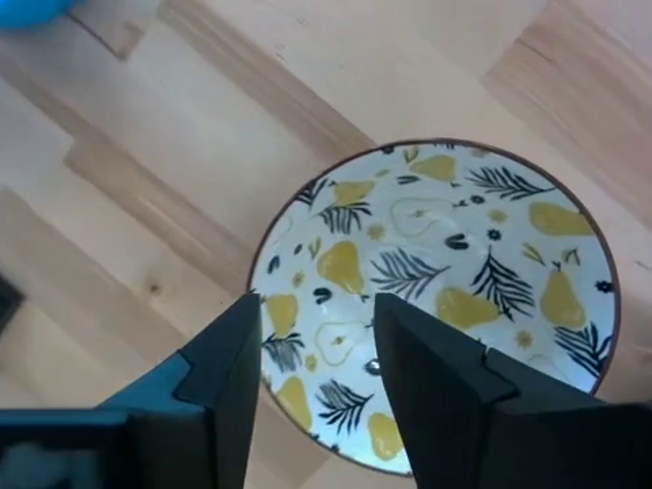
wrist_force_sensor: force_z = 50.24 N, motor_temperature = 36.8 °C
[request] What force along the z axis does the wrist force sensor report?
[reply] The wrist force sensor reports a z-axis force of 50.24 N.
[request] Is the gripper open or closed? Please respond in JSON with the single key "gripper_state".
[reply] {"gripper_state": "open"}
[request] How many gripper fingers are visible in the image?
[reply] There are two gripper fingers visible.
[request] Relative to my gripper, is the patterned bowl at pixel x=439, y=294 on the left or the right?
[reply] Right
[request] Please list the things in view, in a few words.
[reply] Patterned plate or bowl, wooden surface, robot gripper, partly visible blue object, partly visible dark object
